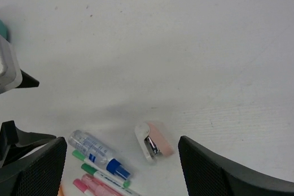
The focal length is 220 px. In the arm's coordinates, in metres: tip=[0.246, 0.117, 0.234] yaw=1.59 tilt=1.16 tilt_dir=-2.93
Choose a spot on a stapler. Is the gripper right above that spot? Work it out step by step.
Stapler: at (154, 141)
Spot straight below the gripper: (179, 153)
Error right in the picture ≈ -0.034 m
Error up in the picture ≈ 0.019 m
Picture right, in the arm's axes = (cos(yaw), sin(yaw)) = (cos(1.59), sin(1.59)) = (-0.019, 1.000)
Picture up, in the arm's axes = (-sin(yaw), cos(yaw)) = (-1.000, -0.019)
Move = error right * picture right + error up * picture up = -0.034 * (-0.019, 1.000) + 0.019 * (-1.000, -0.019) = (-0.018, -0.034) m
Goal = tip + move = (0.246, 0.117) + (-0.018, -0.034) = (0.228, 0.083) m
Distance to move = sqrt((-0.018)^2 + (-0.034)^2) = 0.038 m
Lined up (within 0.02 m)? 0.038 >= 0.02, so no
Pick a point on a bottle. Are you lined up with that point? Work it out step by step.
Bottle: at (97, 152)
Spot straight below the gripper: (179, 153)
Error right in the picture ≈ -0.131 m
Error up in the picture ≈ 0.003 m
Picture right, in the arm's axes = (cos(yaw), sin(yaw)) = (cos(1.59), sin(1.59)) = (-0.019, 1.000)
Picture up, in the arm's axes = (-sin(yaw), cos(yaw)) = (-1.000, -0.019)
Move = error right * picture right + error up * picture up = -0.131 * (-0.019, 1.000) + 0.003 * (-1.000, -0.019) = (-0.001, -0.131) m
Goal = tip + move = (0.246, 0.117) + (-0.001, -0.131) = (0.245, -0.014) m
Distance to move = sqrt((-0.001)^2 + (-0.131)^2) = 0.131 m
Lined up (within 0.02 m)? 0.131 >= 0.02, so no
